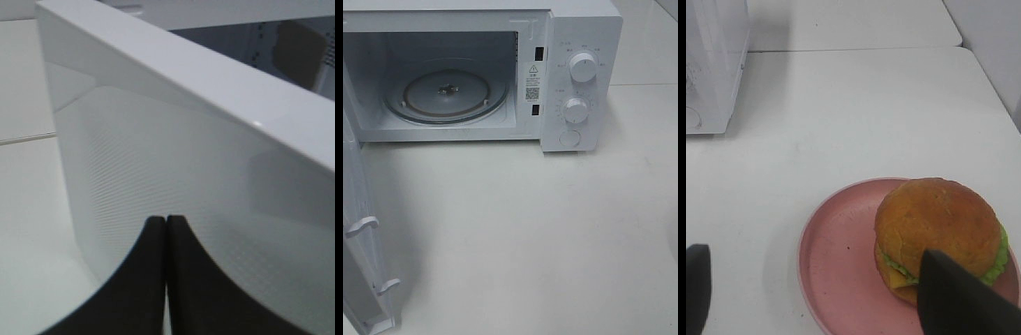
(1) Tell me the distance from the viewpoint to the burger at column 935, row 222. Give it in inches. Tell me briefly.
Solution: About 10.3 inches.
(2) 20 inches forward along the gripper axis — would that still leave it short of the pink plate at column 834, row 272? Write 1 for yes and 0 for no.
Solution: 0
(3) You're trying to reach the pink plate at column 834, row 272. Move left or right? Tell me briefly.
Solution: That's right.
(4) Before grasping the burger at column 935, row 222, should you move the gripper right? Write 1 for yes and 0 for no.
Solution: 1
